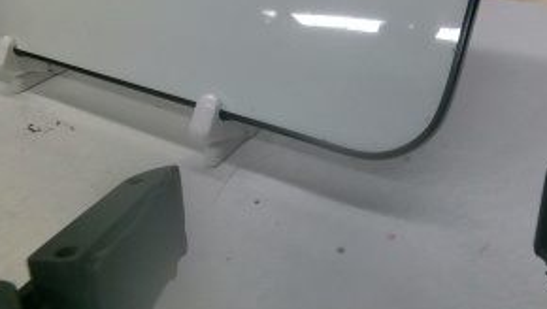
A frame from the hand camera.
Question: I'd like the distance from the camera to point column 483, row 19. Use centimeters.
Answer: About 29.4 cm.

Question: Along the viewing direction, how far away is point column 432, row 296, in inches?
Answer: The camera is 5.5 in from point column 432, row 296.

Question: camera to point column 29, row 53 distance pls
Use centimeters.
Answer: About 27.1 cm.

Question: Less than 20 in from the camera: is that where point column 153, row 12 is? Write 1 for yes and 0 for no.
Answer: 1

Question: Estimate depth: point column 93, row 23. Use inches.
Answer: Looks like 9.5 in.

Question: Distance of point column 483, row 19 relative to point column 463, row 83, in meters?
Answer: Around 0.094 m.

